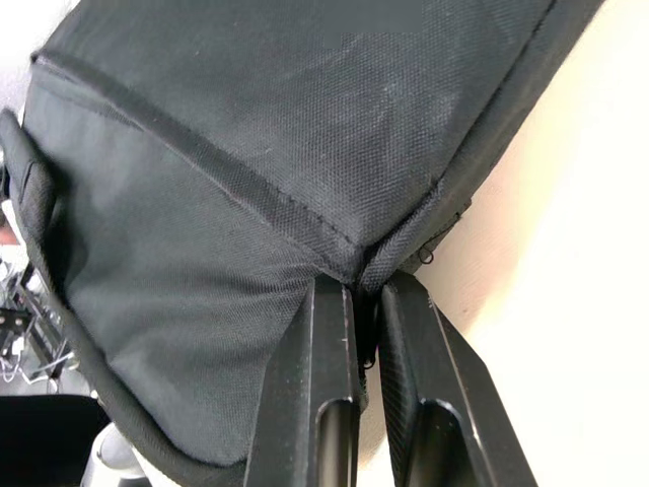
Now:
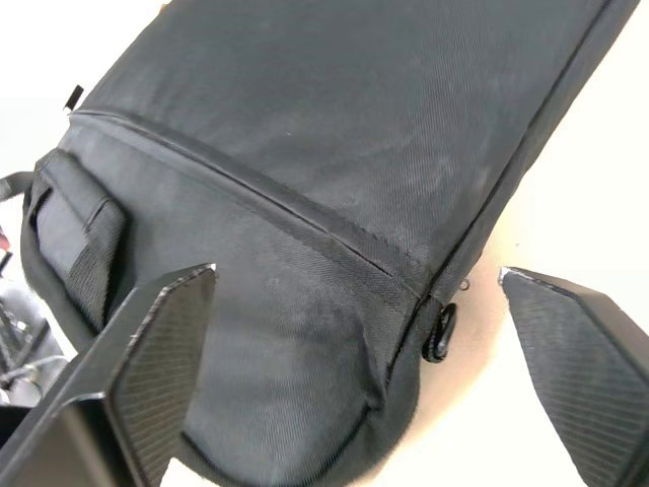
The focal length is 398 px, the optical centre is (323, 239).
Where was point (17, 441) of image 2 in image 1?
on the gripper
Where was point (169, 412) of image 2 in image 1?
on the gripper
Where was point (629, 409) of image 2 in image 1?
on the gripper
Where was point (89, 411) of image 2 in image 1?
on the gripper
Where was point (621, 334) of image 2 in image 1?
on the gripper
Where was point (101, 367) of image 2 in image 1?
on the gripper
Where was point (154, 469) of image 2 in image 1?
on the gripper
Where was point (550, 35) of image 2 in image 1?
out of view
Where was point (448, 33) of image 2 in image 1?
out of view
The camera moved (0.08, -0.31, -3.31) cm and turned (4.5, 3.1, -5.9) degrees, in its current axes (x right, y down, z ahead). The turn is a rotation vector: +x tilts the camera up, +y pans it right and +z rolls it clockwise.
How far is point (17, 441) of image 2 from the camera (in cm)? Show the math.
Same point in image 1: it moves with the camera, so can't triangulate
Estimated depth ≈ 5.3 cm
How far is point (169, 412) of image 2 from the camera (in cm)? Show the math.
Same point in image 1: it moves with the camera, so can't triangulate
Estimated depth ≈ 7.1 cm
